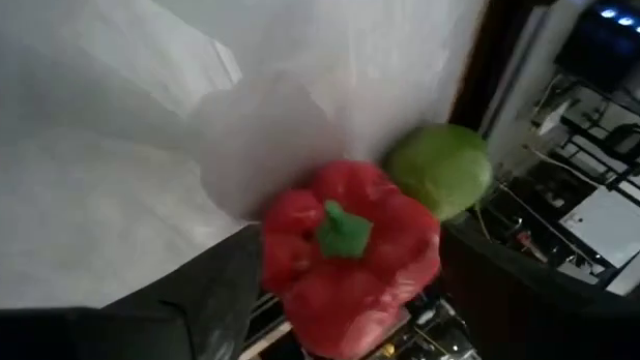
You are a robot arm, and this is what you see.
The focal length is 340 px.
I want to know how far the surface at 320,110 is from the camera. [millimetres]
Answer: 129
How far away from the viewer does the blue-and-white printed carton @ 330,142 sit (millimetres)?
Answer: not in the image
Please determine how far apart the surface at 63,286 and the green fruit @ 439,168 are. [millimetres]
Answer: 158
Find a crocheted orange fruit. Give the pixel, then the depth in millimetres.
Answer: crocheted orange fruit not visible
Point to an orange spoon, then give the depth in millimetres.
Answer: not in this picture
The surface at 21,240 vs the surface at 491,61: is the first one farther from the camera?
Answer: no
